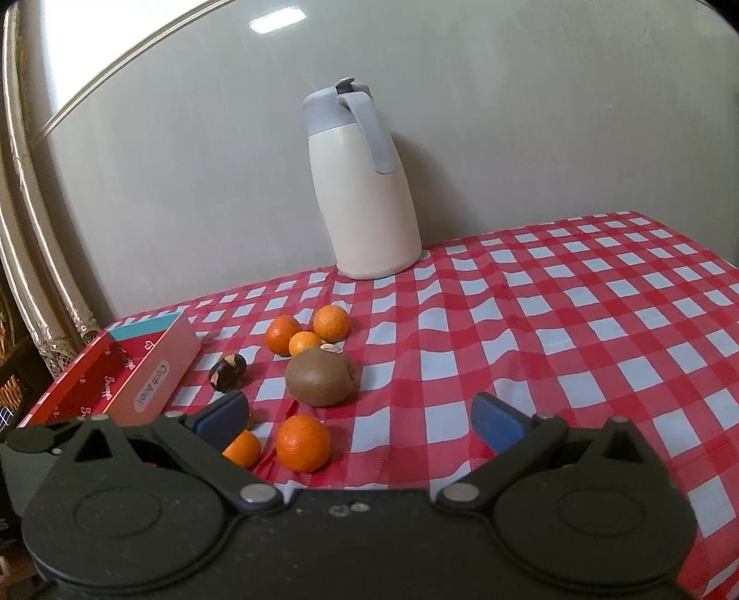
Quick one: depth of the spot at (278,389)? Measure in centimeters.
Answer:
31.3 centimeters
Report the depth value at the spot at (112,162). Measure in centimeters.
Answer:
53.6 centimeters
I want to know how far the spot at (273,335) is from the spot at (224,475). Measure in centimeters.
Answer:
29.2 centimeters
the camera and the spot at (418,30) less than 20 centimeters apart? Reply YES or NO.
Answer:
NO
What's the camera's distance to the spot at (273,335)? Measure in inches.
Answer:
13.6 inches
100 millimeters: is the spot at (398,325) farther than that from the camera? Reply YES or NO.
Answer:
YES
